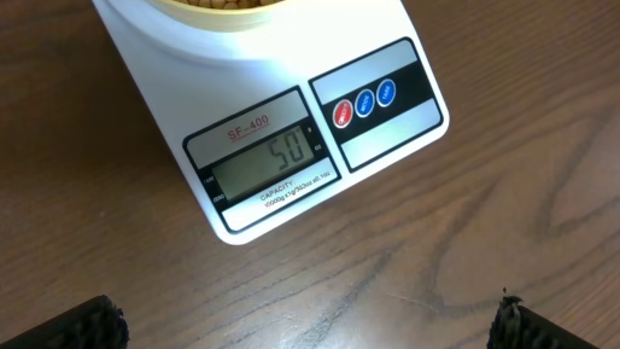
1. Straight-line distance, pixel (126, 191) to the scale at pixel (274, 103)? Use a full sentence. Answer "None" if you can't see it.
The estimated distance from the scale at pixel (274, 103) to pixel (126, 191) is 9.1 cm.
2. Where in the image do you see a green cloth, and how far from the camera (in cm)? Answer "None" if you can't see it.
None
